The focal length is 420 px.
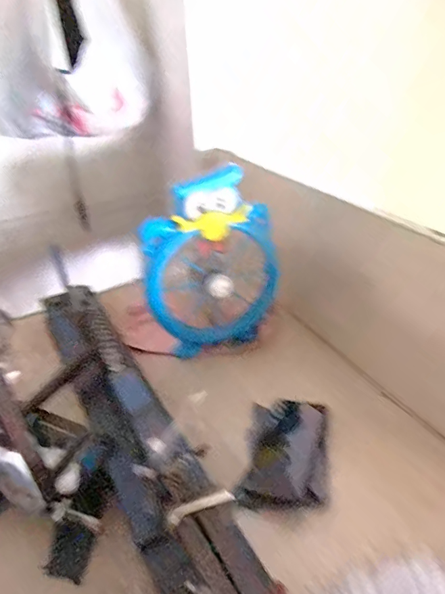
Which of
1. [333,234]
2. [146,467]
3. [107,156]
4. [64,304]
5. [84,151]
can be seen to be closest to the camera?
[146,467]

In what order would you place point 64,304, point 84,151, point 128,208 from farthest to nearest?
point 128,208, point 84,151, point 64,304

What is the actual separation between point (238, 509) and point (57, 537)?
0.208m

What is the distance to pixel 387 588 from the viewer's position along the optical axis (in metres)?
0.369

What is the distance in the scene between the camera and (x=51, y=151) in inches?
39.69

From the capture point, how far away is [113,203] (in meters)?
1.312

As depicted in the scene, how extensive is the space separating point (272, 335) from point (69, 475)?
0.399 m

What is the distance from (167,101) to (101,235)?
47.8 cm

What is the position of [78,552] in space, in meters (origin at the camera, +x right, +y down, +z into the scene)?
(-0.159, 0.281, 0.467)

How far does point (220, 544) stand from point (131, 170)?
3.610ft

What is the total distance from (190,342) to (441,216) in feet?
6.531

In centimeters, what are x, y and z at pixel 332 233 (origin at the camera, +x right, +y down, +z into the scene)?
(17.9, -10.4, 69.1)

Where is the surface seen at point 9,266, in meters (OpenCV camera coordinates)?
(-0.638, -0.092, 1.274)

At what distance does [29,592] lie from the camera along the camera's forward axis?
0.484 metres

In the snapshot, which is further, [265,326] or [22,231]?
[22,231]

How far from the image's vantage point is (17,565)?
0.495 meters

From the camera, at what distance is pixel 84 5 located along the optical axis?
0.704 m

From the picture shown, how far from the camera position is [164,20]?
98.6 cm

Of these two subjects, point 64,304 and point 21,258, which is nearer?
point 64,304

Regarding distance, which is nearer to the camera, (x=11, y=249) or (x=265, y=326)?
(x=265, y=326)

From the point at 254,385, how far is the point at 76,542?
1.209 ft

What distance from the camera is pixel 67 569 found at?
0.463 m

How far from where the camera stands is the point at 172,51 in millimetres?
1048
